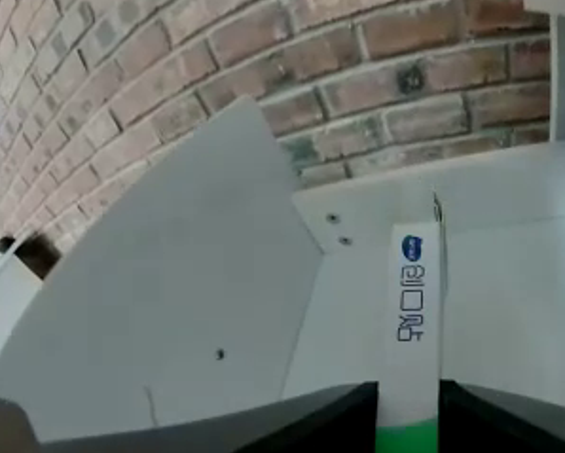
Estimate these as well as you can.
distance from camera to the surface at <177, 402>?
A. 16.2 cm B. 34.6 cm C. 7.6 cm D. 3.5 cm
A
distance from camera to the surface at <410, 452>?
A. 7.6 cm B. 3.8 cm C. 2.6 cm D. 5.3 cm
A
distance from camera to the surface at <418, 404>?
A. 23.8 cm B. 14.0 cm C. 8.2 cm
C
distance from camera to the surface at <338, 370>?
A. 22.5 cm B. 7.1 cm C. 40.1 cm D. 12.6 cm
A
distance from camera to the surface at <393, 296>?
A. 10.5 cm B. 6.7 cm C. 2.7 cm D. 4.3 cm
A
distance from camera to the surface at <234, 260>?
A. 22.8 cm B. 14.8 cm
A
